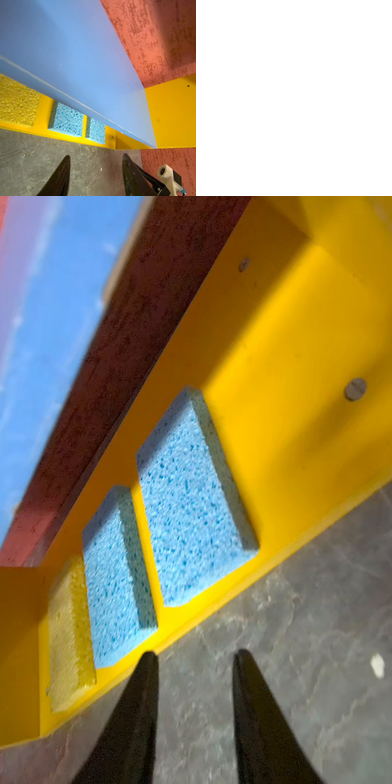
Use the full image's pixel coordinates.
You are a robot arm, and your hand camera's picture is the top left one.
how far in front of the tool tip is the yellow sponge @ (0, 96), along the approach Roughly 6.2 cm.
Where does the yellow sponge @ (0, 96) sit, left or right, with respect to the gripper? Left.
